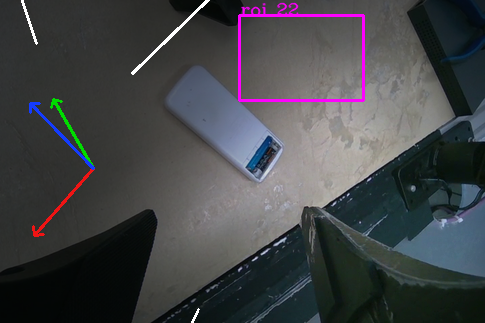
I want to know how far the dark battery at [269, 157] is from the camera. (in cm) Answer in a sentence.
That's 31.8 cm.
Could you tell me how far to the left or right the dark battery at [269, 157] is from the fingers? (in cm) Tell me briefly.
Roughly 3.1 cm right.
